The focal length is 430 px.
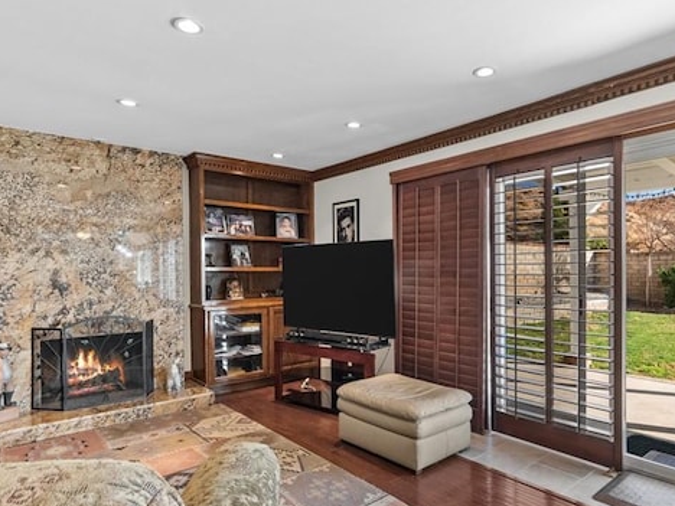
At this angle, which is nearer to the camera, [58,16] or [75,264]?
[58,16]

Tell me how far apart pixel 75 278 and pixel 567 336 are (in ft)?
13.6

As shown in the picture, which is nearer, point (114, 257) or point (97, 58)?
point (97, 58)

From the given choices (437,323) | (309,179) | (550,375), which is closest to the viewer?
(550,375)

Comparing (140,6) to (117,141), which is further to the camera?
(117,141)

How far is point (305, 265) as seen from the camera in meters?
4.33

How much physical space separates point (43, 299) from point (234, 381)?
1.88m

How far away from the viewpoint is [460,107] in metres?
3.14

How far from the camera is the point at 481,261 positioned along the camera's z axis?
336 centimetres

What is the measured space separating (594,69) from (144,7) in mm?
2397

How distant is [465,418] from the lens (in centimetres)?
298

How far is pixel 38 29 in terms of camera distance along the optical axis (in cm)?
220

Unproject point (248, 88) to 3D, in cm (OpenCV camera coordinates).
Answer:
(-56, -105, 288)

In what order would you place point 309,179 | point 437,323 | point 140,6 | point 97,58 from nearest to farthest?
1. point 140,6
2. point 97,58
3. point 437,323
4. point 309,179

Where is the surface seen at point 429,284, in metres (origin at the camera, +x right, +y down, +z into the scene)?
(0.82, 0.28, 3.77)

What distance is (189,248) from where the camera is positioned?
15.6 feet

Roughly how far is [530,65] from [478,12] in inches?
27.1

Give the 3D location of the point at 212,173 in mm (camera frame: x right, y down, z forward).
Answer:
(-1373, -877, 4983)

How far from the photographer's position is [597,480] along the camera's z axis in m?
2.51

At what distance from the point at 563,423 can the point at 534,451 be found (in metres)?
0.30

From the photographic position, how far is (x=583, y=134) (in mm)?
2780

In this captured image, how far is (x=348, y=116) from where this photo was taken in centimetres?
336

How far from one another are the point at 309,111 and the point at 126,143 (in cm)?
199
